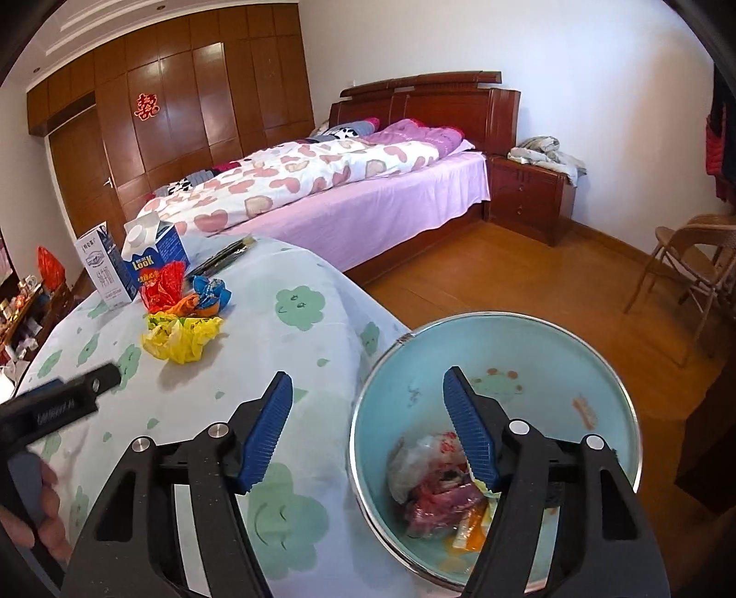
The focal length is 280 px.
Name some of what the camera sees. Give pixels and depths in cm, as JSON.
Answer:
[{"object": "pale blue bin", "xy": [543, 349], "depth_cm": 22.4}]

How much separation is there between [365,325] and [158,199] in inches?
54.91

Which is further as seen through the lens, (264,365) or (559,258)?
(559,258)

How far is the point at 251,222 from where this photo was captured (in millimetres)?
931

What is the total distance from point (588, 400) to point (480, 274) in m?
1.212

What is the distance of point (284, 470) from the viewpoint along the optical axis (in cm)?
13.3

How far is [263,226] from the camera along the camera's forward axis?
3.018 ft

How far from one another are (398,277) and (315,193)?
1.819ft

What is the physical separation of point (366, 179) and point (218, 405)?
119.4 centimetres

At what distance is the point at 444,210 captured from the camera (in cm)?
145.6

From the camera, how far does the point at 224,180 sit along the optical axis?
1.229 meters

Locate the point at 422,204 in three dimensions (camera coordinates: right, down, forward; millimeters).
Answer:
(286, -483, 1329)

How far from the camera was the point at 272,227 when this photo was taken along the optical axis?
3.054ft

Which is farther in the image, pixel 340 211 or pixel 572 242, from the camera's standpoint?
pixel 572 242

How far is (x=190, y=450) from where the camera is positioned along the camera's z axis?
6.0cm

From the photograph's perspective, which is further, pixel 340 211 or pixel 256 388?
pixel 340 211

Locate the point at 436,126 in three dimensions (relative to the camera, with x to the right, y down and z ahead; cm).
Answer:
(53.2, -129.2, 176.4)

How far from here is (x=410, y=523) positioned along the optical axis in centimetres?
21.9
